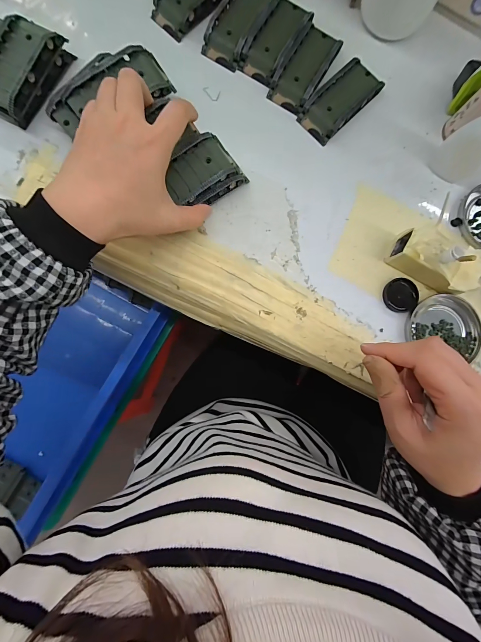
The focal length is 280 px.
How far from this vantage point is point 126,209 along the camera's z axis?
0.21 m

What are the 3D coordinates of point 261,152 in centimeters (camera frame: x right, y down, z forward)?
(2.3, -18.2, 30.7)

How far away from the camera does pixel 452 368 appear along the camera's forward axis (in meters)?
0.19

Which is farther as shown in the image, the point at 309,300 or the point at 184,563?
the point at 309,300

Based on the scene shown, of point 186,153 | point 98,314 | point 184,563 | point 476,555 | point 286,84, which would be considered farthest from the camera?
point 98,314

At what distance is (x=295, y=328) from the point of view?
291 millimetres

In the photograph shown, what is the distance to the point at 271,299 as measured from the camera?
291 millimetres

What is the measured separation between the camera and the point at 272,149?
0.31 m

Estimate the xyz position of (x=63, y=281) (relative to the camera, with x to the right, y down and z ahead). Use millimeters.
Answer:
(-123, -28, 198)

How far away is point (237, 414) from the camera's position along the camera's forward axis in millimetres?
349

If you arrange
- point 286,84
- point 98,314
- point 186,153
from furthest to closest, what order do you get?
point 98,314 → point 286,84 → point 186,153

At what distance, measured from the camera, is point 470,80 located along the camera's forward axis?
300 mm

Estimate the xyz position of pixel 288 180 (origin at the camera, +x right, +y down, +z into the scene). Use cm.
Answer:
(5.2, -15.1, 30.6)

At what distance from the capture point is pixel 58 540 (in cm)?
16.7

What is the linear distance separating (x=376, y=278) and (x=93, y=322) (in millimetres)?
410

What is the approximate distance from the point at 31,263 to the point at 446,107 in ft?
1.48

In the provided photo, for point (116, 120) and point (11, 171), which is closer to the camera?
point (116, 120)

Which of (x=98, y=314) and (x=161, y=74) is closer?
(x=161, y=74)

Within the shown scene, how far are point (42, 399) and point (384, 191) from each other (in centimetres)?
52.8

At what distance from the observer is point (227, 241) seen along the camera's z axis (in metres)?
0.29

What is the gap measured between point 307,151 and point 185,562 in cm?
36.5

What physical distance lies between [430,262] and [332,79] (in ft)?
0.73

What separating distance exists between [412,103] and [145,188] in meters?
0.33
